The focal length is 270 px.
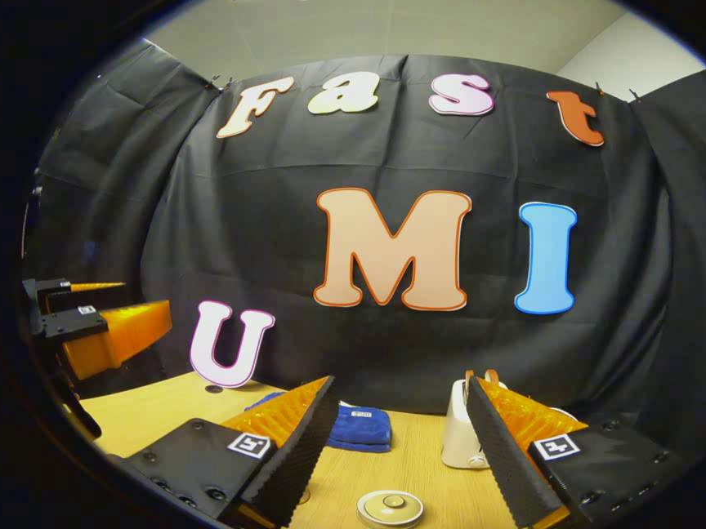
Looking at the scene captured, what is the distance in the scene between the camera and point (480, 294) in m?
0.56

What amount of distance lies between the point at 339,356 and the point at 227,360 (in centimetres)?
36.5

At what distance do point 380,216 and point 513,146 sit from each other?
1.498 ft

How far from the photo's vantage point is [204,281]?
742 mm

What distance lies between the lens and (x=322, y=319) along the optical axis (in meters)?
0.68

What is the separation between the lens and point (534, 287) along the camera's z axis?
509 millimetres

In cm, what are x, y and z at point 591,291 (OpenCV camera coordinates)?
(59.4, 7.7, 45.3)

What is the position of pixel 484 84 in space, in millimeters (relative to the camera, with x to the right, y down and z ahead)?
(425, -766, 648)

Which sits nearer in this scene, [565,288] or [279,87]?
[565,288]

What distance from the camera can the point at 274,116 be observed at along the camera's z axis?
2.325 feet

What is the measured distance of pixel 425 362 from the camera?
59.8 cm

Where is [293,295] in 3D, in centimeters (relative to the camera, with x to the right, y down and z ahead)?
(-16.3, 9.4, 69.1)

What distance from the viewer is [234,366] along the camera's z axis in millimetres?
654

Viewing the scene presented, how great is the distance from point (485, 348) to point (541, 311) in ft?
0.58

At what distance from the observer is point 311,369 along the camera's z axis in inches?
27.07

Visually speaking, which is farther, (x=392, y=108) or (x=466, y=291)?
(x=392, y=108)

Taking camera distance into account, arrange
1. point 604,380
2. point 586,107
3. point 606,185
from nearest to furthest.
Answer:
point 604,380 → point 606,185 → point 586,107

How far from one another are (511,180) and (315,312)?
2.148 ft

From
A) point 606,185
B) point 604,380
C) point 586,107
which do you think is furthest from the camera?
point 586,107

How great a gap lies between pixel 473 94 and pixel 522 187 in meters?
0.46

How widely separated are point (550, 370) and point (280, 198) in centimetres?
88.8

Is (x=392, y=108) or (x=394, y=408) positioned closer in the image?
(x=394, y=408)

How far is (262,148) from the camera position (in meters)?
0.70
